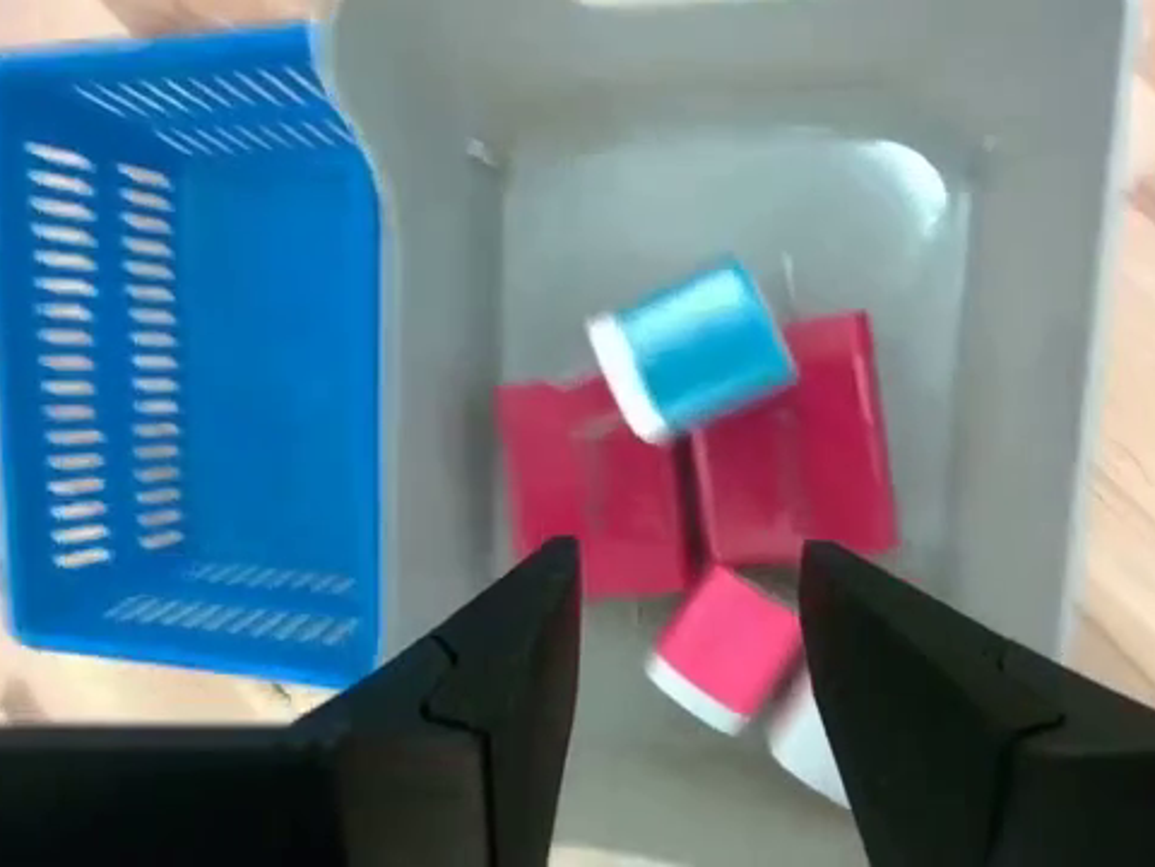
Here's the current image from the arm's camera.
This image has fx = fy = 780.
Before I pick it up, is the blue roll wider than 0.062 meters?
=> no
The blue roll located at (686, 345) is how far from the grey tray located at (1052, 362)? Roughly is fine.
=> Straight line: 0.07 meters.
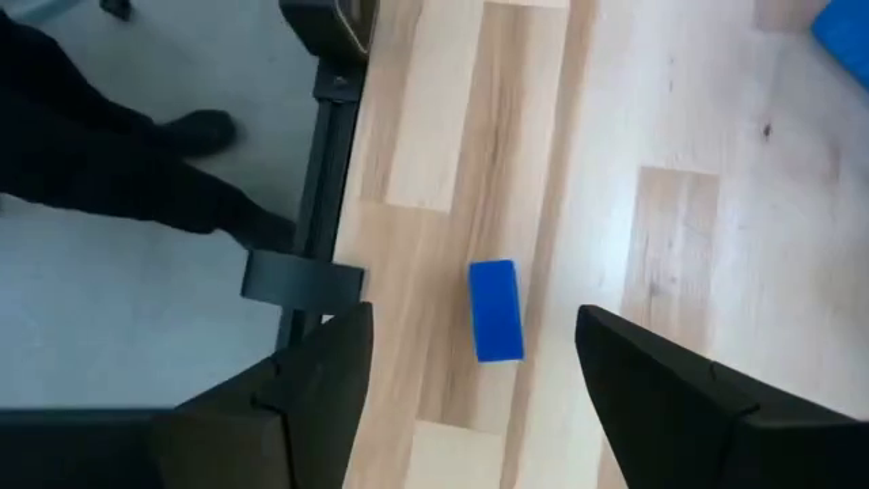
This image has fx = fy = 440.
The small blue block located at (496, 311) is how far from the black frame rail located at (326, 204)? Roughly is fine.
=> Straight line: 0.11 meters.
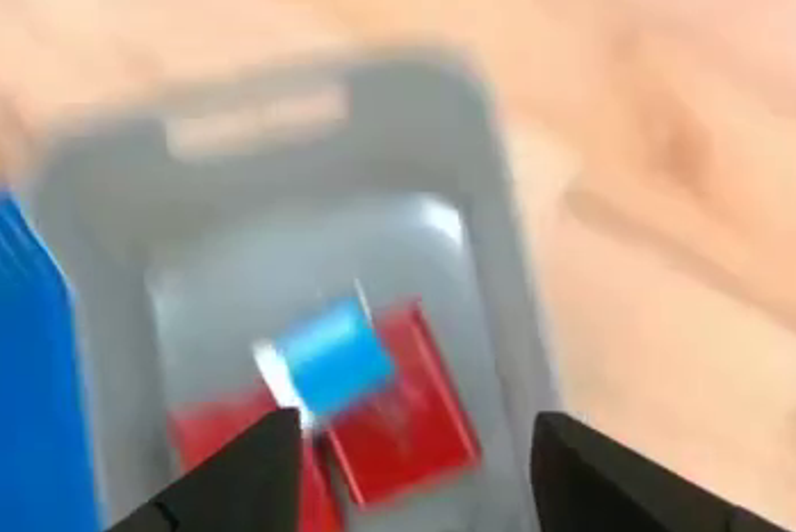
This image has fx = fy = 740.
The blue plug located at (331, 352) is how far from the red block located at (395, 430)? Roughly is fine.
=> Straight line: 0.04 meters.
